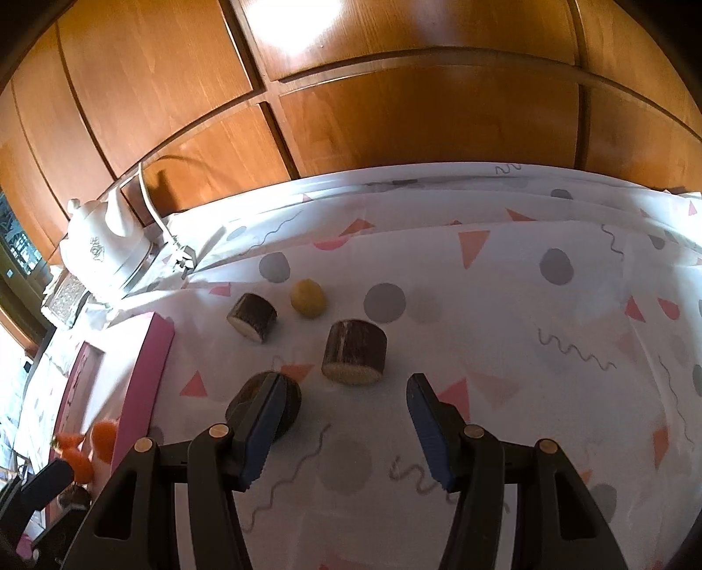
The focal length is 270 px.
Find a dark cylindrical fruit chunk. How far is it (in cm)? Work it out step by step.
Pixel: (354, 353)
Edge pixels: (349, 383), (362, 320)
Span in pixels = √((362 - 349)² + (383 - 320)²) = 64 px
Actual span ≈ 3.6 cm
Depth = focal length × actual span / span in pixels = 270 × 3.6 / 64 = 15.2 cm
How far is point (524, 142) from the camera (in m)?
0.22
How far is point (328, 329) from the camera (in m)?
0.19
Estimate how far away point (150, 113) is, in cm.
24.9
